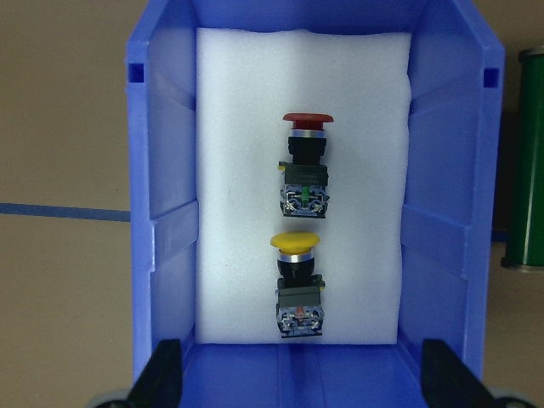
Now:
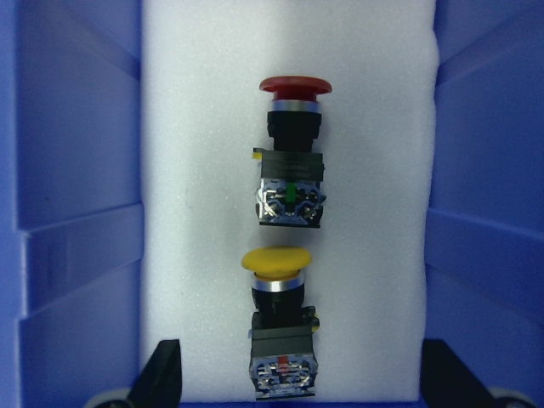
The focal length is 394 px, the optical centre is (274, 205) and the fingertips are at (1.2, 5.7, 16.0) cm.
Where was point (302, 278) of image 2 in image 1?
[312, 253]
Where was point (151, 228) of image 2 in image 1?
[204, 218]
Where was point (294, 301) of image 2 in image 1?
[307, 269]
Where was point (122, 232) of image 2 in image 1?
[188, 221]
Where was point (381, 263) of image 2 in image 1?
[369, 243]
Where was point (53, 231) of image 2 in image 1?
[161, 221]
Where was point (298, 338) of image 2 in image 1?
[310, 294]
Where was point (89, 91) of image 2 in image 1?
[172, 127]
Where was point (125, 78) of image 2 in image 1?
[188, 112]
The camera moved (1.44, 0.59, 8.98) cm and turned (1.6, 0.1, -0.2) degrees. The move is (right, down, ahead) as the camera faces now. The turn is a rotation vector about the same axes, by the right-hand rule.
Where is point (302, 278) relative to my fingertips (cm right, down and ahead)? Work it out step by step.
In image 1: (312, 253)
Lens distortion: small
With the camera's turn undone = (312, 253) rotated by (-1.6, -0.1, 0.2) degrees = (311, 264)
Disparity in y = 264 - 278 = -14 px
Pixels from centre = 264 - 205 = 59 px
Depth = (focal length * move down - pixels from centre * move ahead) / disparity = (394 * 0.59 - 59 * 8.98) / (-14) = (232.46 - 529.82) / (-14) = -297.36 / (-14) = 21.2 cm
Right of the camera = (x - centre x) * depth / focal length = (302 - 274) * 21.2 / 394 = 1.5 cm
Down from the camera = (y - centre y) * depth / focal length = (278 - 205) * 21.2 / 394 = 3.9 cm
From the fingertips = (right, down, depth) - fingertips = (1.5, 3.9, 21.2) - (1.2, 5.7, 16.0) = (0.3, -1.8, 5.2) cm
Is that point where the fingertips would close? no
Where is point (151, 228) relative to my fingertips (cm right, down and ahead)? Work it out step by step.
In image 1: (204, 218)
Lens distortion: small
With the camera's turn undone = (204, 218) rotated by (-1.6, -0.1, 0.2) degrees = (203, 229)
Disparity in x = 203 - 151 = 52 px
Pixels from centre = 203 - 274 = -71 px
Depth = (focal length * move right - pixels from centre * move ahead) / disparity = (394 * 1.44 - (-71) * 8.98) / 52 = (567.36 - (-637.58)) / 52 = 1204.94 / 52 = 23.2 cm
Right of the camera = (x - centre x) * depth / focal length = (151 - 274) * 23.2 / 394 = -7.2 cm
Down from the camera = (y - centre y) * depth / focal length = (228 - 205) * 23.2 / 394 = 1.4 cm
From the fingertips = (right, down, depth) - fingertips = (-7.2, 1.4, 23.2) - (1.2, 5.7, 16.0) = (-8.4, -4.3, 7.2) cm
Is that point where the fingertips would close? no
